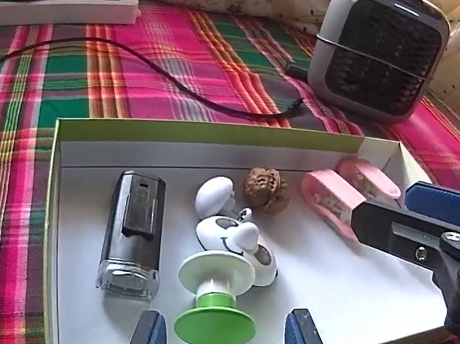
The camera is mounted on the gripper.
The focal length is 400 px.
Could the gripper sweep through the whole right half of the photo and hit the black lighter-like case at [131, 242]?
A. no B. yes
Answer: A
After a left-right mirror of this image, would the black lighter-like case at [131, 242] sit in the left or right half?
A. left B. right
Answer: B
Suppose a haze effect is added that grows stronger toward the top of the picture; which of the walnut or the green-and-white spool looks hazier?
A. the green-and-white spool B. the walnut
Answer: B
